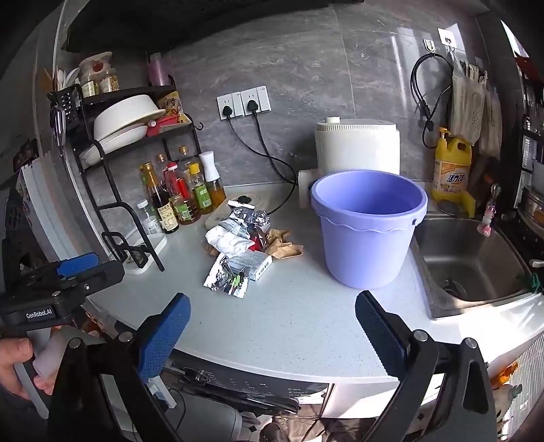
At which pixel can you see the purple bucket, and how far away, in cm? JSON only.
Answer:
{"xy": [367, 231], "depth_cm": 25.3}

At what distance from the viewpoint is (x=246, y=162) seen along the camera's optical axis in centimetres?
71.0

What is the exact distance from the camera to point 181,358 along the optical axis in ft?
1.13

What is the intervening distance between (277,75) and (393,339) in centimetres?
69.2

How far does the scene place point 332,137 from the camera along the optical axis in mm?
388

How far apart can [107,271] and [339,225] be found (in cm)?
27.0

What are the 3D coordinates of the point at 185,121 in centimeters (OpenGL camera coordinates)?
(-30.9, 40.1, -62.9)

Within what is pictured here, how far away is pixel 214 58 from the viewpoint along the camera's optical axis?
50.1 cm

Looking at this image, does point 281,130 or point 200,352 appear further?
point 281,130

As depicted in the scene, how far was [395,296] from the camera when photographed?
0.31 metres

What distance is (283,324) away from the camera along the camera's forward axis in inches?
12.59

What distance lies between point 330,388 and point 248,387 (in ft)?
0.56

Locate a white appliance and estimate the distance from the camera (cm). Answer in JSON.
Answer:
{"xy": [357, 146], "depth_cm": 37.6}

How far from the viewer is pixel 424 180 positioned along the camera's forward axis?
56.7 centimetres

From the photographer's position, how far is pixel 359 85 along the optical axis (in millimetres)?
467

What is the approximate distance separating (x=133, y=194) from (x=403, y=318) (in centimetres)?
82.2

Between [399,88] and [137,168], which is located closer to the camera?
[399,88]

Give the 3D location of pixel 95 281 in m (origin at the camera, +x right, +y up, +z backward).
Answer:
(-0.130, -0.036, -0.110)

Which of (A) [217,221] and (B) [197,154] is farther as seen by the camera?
(B) [197,154]
